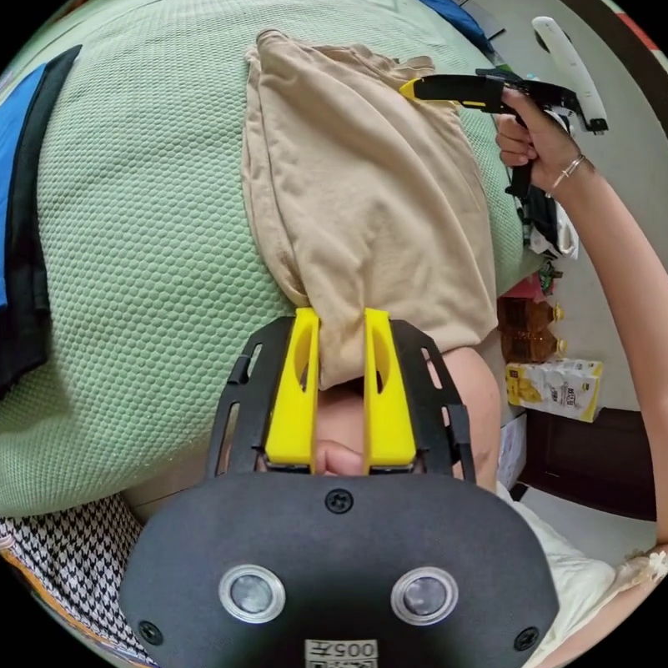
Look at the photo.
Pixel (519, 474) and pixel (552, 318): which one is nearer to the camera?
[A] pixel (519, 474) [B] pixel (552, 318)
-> [B] pixel (552, 318)
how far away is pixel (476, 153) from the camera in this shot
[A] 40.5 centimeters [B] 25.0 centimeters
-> [B] 25.0 centimeters
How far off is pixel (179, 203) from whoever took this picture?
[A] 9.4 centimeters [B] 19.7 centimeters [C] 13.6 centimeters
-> [C] 13.6 centimeters
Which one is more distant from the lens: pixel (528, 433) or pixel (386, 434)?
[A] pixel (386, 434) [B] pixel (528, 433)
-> [B] pixel (528, 433)
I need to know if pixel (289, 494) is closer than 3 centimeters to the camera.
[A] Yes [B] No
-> [B] No
